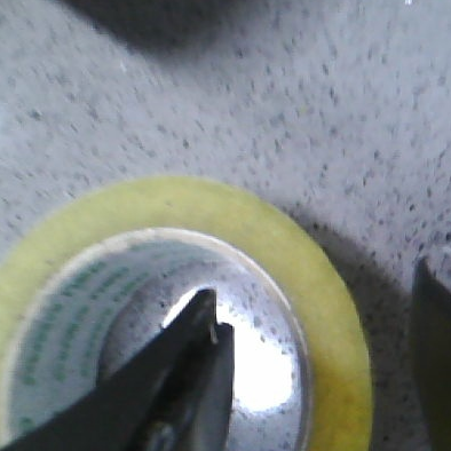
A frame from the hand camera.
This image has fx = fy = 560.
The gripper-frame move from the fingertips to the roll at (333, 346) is 4 mm right, 20 mm down and 20 mm forward.
